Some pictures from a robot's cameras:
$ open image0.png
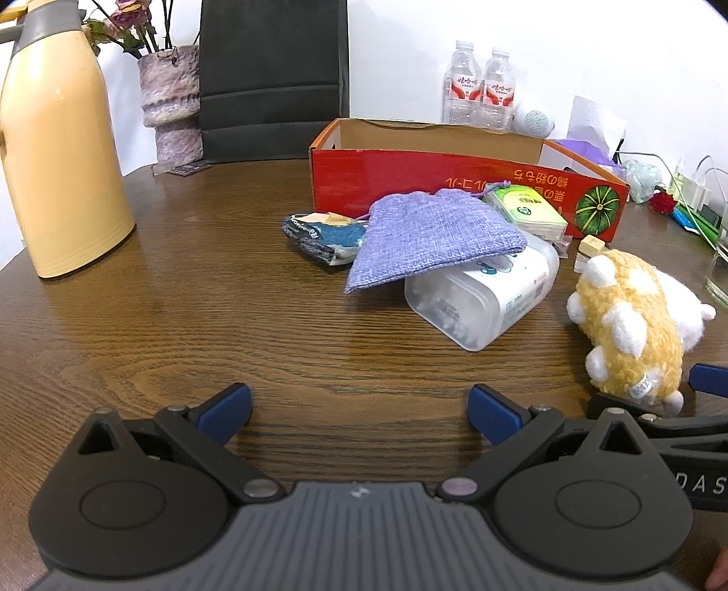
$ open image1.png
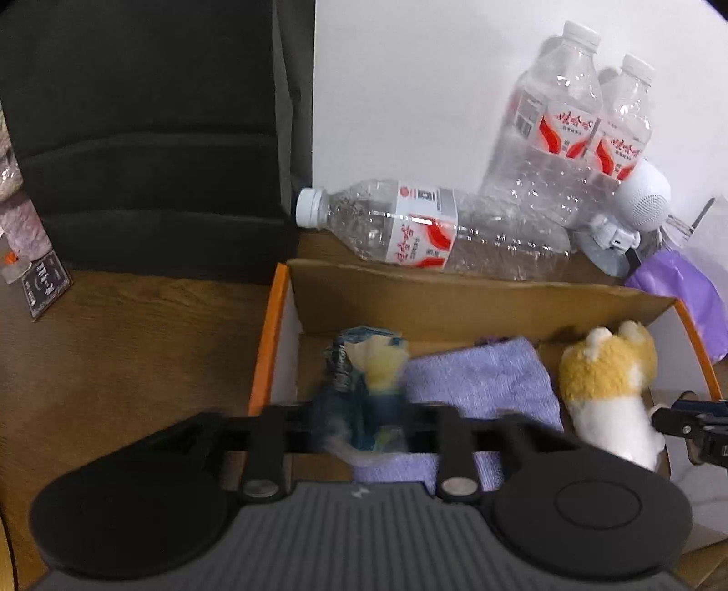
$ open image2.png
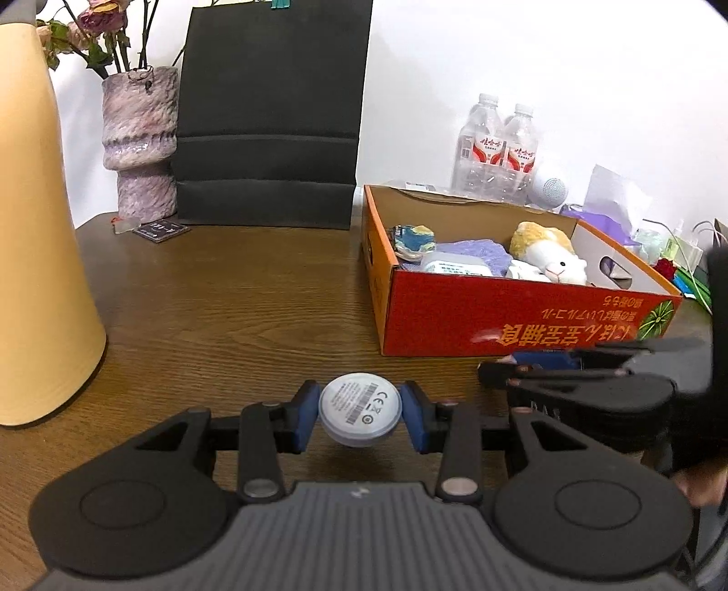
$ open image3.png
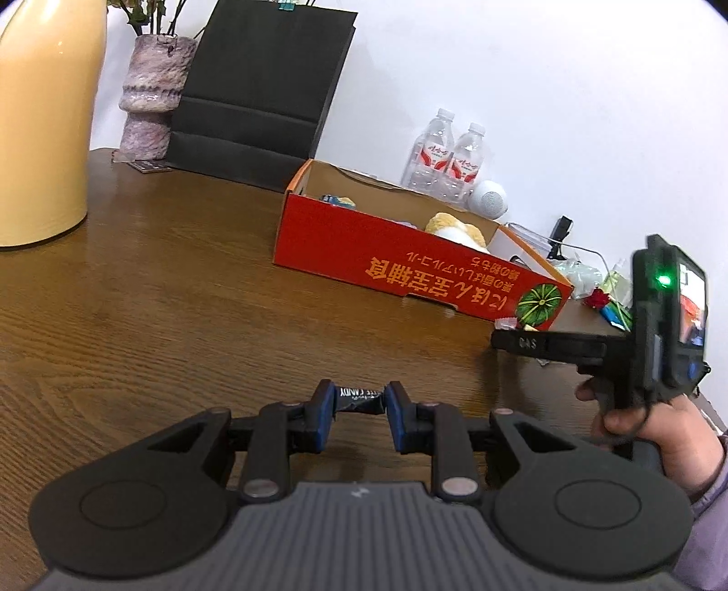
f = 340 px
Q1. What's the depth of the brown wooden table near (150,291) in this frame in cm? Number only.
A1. 21.3

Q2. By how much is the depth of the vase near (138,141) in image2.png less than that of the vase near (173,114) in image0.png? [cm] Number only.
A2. 10.8

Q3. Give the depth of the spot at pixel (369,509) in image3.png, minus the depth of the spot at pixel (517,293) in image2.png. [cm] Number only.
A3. -15.5

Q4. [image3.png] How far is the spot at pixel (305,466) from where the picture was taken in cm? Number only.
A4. 14.8

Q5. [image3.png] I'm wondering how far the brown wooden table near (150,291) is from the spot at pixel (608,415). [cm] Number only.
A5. 32.7

